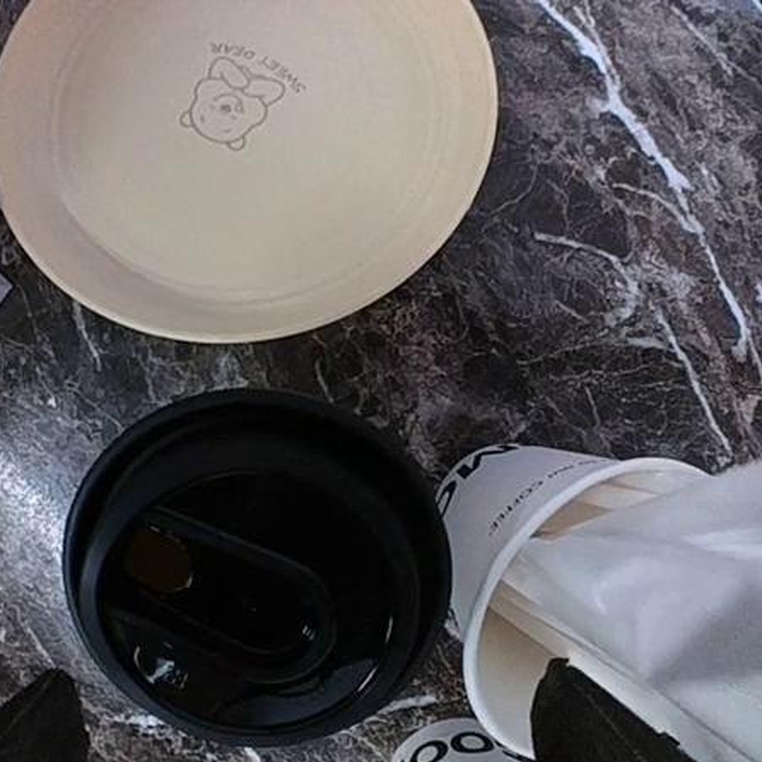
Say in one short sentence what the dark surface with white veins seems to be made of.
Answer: It seems to be made of marble or a marble-look material.
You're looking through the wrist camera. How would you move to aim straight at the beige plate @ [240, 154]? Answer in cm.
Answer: Left by 2.8 centimetres; up by 8.6 centimetres.
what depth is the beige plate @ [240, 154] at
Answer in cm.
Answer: Approximately 21.5 centimetres.
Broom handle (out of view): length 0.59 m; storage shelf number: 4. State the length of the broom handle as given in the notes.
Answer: 0.59 m
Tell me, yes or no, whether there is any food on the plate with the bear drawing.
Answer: No, it's empty.
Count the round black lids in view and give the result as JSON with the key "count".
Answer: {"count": 1}
